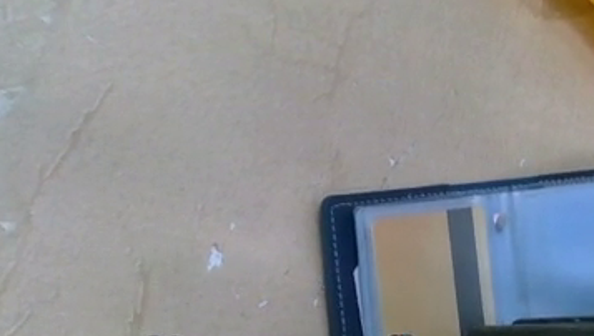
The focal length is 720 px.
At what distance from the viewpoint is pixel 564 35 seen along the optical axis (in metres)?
0.317

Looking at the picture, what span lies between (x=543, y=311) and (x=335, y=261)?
9.5cm

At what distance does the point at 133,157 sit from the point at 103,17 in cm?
4.5

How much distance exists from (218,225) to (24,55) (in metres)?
0.079

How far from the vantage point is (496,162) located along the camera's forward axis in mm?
291

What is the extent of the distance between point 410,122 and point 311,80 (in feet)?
0.141

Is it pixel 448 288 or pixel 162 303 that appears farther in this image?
pixel 448 288

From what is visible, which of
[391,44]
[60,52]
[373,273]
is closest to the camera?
[60,52]

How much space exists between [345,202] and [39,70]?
10.9 cm

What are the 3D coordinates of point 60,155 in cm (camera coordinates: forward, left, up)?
(22.1, 7.2, 0.3)

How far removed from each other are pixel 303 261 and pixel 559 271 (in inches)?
4.42

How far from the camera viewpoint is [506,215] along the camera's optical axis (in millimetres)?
282

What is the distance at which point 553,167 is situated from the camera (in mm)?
304

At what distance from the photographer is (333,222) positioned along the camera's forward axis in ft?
0.819

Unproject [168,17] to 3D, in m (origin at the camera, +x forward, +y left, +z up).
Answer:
(0.242, 0.042, 0.049)

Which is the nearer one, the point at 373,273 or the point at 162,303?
the point at 162,303

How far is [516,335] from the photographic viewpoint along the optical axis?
0.766 ft

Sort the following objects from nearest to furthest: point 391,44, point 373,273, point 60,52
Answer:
point 60,52 < point 373,273 < point 391,44

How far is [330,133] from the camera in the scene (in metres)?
0.261

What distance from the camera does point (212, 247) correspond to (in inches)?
9.32

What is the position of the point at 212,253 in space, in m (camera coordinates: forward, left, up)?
(0.236, 0.028, -0.029)

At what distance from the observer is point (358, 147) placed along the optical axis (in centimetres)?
26.5
